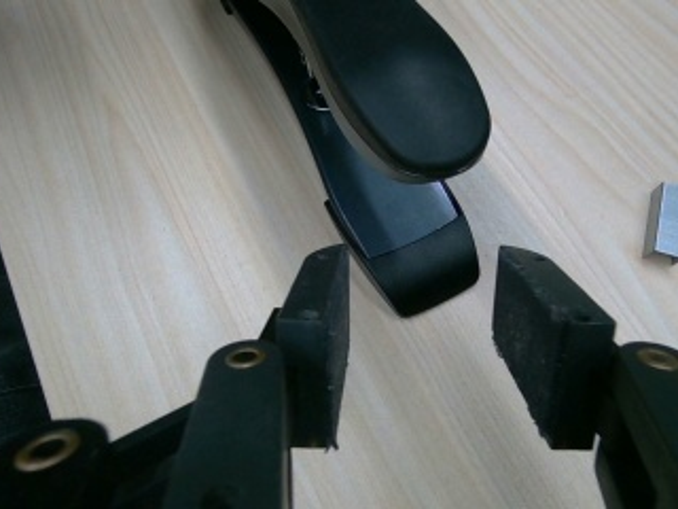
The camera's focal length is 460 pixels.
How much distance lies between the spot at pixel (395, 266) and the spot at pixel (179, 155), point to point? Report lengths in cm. 12.0cm
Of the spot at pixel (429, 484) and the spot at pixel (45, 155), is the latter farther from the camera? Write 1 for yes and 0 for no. 1
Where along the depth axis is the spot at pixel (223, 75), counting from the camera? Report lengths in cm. 24.3cm
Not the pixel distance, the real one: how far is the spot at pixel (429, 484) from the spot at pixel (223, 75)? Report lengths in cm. 21.4cm
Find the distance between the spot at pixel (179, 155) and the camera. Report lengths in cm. 22.9cm
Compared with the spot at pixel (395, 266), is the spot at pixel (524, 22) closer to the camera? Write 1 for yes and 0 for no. 0
